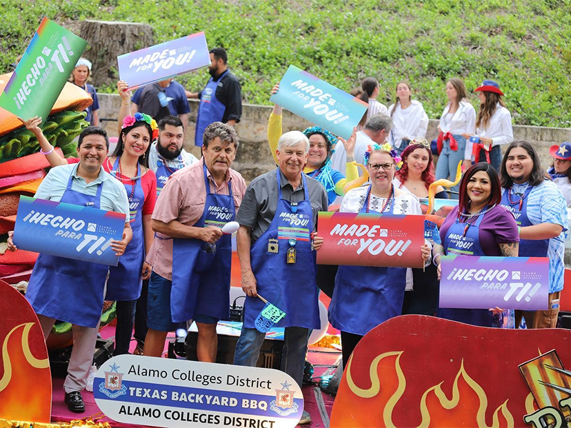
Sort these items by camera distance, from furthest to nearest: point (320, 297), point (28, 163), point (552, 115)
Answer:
point (552, 115)
point (320, 297)
point (28, 163)

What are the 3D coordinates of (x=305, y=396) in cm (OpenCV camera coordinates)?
(15, 137, 570)

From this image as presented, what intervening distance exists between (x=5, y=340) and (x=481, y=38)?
414 inches

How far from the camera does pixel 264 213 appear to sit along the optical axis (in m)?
5.16

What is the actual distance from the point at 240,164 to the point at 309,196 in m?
5.40

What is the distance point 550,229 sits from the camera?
5664 millimetres

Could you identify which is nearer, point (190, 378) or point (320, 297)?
point (190, 378)

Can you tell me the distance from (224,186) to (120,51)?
7.11 meters

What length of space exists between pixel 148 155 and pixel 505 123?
16.6 ft

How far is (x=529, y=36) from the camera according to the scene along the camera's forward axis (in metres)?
13.3

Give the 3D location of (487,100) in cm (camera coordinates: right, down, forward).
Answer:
(249, -140, 939)

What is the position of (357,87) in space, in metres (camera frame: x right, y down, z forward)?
(1.04, -1.82, 10.99)

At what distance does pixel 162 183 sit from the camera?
20.6 ft

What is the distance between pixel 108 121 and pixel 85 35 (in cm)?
201

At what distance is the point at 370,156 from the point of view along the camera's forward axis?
5.28 meters

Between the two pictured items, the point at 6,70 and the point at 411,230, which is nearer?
the point at 411,230

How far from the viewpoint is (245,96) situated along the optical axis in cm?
1189

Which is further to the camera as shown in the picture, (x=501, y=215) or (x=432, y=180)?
(x=432, y=180)

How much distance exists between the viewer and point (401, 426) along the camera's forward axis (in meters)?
4.45

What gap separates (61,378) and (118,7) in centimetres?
942

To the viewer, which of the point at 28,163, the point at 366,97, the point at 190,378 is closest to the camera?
the point at 190,378

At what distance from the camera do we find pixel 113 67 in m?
11.9

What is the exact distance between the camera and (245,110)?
1047 cm
